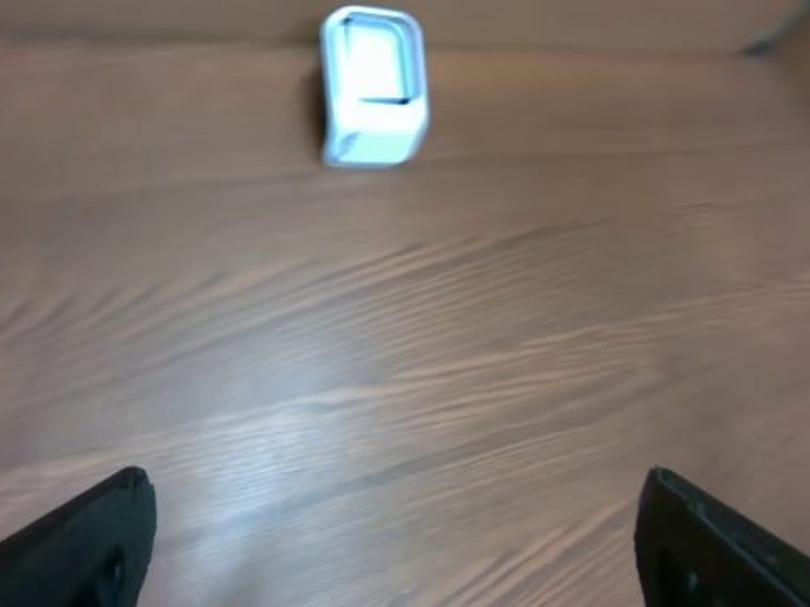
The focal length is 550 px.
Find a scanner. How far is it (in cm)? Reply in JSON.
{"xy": [375, 88], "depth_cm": 50.3}
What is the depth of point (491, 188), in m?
0.594
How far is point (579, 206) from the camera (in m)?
0.626
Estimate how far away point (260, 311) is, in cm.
45.8
